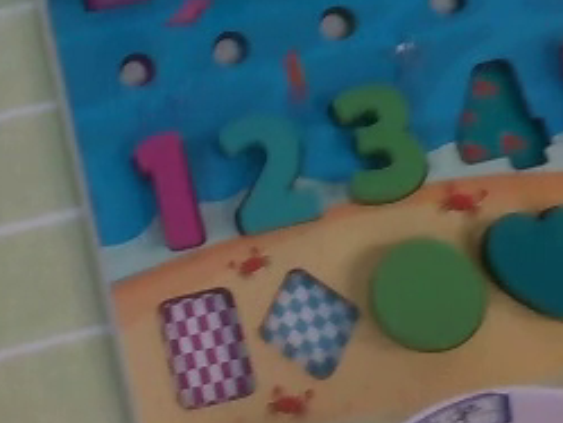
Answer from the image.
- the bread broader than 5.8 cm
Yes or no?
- I can't tell, because I don't see any bread.
